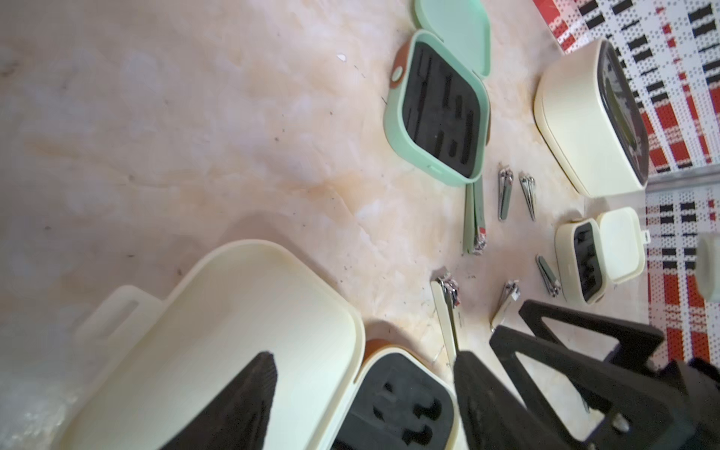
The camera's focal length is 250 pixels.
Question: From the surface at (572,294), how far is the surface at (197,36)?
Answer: 45.6 cm

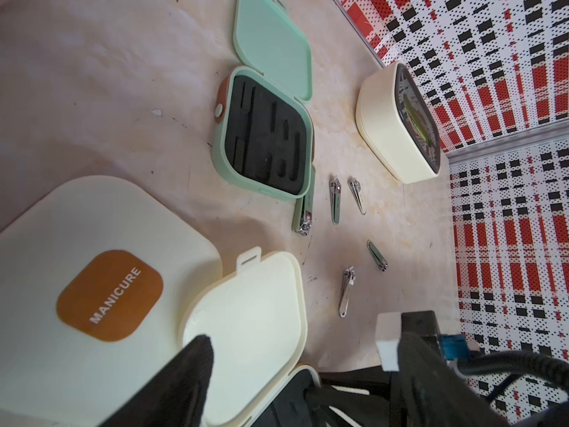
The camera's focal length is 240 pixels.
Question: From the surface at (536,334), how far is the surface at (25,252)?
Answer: 91.8 cm

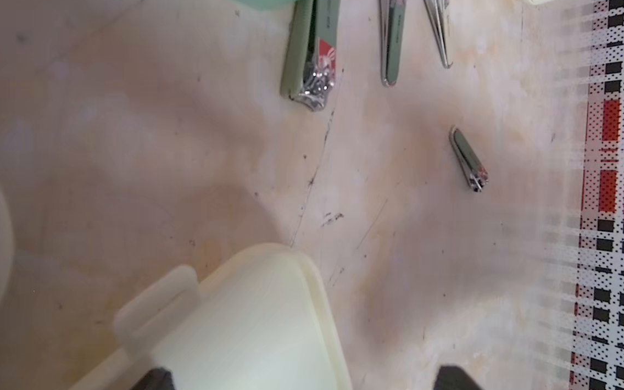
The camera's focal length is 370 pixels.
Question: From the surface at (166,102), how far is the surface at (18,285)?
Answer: 6.0 cm

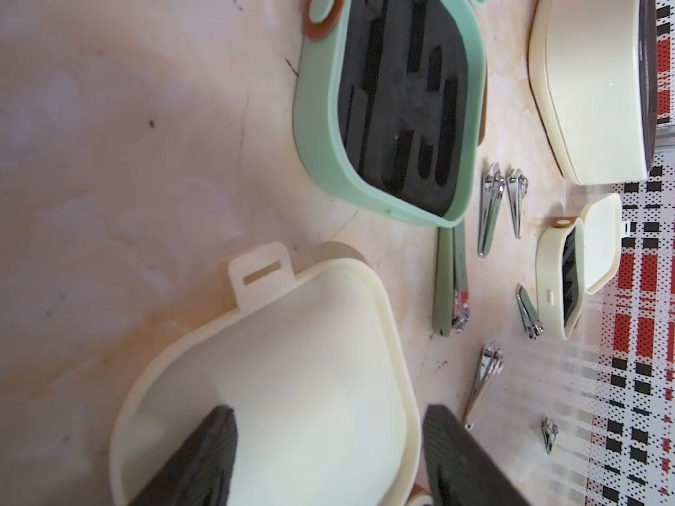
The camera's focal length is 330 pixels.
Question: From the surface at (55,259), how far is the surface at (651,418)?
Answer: 88.5 cm

